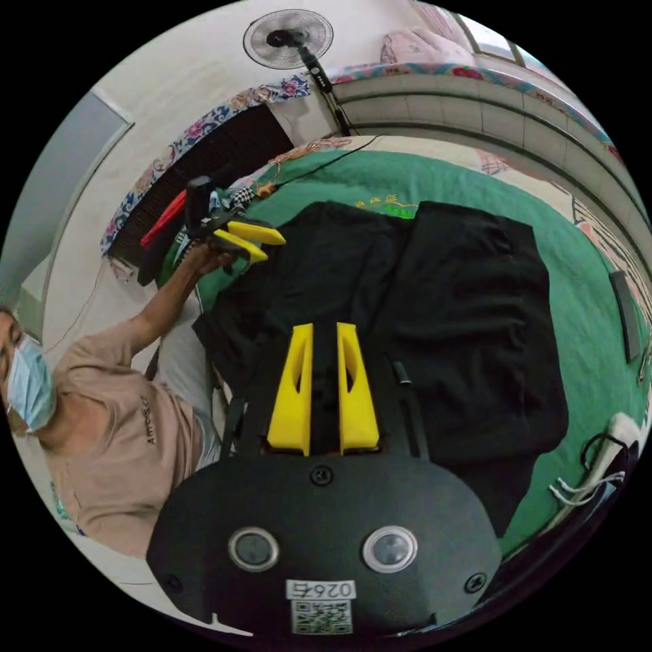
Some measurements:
the surface at (291,244) further from lens than the surface at (307,180)
Return a boolean. Answer: false
Camera-to-surface at (286,260) range? Spell it out. Answer: thirty-nine centimetres
At what distance from the camera does the surface at (332,291) appear? Spell it out. Answer: thirty-two centimetres
Check if the surface at (166,385) is closer to camera than the surface at (265,335). Return a boolean. Answer: false
Based on this photo, what's the distance between the surface at (462,369) and the surface at (166,385)? Spell it out. Answer: sixty-nine centimetres
Give me the range from the camera to the surface at (462,369). Spell it out. Answer: twenty-one centimetres
